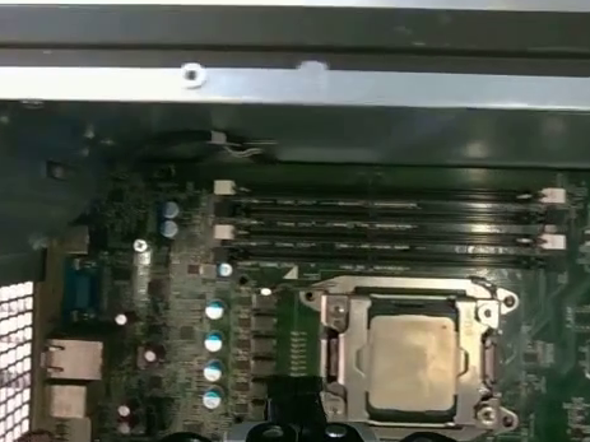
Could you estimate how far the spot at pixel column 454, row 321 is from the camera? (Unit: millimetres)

238 millimetres

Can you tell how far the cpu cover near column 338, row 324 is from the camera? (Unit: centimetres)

23.9 centimetres

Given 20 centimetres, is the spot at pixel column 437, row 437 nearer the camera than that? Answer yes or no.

yes

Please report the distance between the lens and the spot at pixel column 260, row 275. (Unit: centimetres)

24.2 centimetres

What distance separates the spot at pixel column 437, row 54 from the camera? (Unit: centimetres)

9.5 centimetres

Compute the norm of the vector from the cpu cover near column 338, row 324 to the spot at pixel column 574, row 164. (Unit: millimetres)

128 millimetres

